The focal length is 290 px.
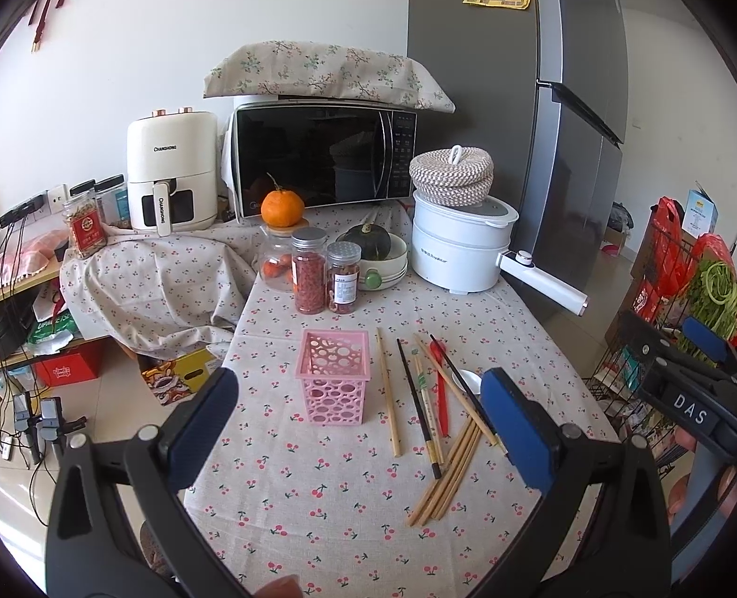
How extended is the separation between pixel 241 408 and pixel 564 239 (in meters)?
0.930

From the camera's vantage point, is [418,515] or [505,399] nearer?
[505,399]

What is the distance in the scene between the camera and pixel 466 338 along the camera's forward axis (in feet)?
1.610

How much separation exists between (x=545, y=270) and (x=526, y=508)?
2.305ft

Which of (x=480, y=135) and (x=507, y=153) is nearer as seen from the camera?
(x=507, y=153)

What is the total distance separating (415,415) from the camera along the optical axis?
358mm

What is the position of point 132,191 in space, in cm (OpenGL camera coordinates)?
(-53.7, 24.2, -46.2)

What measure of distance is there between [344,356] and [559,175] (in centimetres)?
65.7

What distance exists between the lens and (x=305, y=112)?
19.98 inches

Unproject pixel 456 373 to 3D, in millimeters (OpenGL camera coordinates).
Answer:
(130, -111, -404)

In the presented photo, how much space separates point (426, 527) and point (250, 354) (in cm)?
34.6

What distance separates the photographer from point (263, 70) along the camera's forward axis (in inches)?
15.41

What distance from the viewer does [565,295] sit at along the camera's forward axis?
0.446m

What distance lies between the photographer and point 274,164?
0.541 m

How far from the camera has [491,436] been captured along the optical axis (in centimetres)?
32.1

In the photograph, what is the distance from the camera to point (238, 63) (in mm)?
355

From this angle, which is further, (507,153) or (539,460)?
(507,153)

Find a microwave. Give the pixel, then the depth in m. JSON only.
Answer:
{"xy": [325, 159], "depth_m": 0.596}
